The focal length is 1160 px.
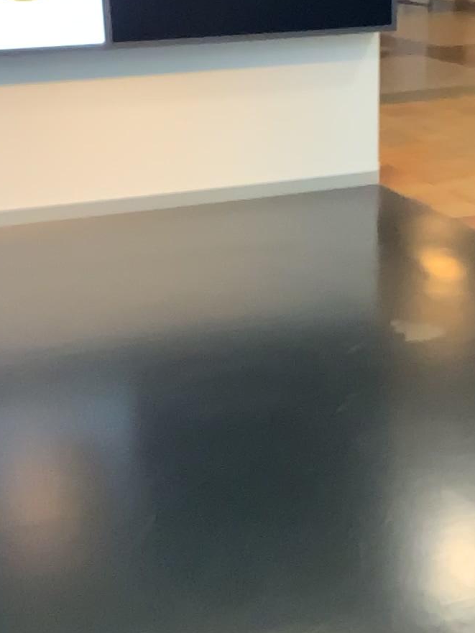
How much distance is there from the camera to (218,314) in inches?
178

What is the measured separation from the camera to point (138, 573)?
9.11 feet

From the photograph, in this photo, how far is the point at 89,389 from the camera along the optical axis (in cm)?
385

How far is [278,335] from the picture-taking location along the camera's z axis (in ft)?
14.0

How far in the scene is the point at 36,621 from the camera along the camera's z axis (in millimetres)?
2598

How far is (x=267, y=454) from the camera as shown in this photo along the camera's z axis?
3349 mm

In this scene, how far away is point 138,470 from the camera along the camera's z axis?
3.28m
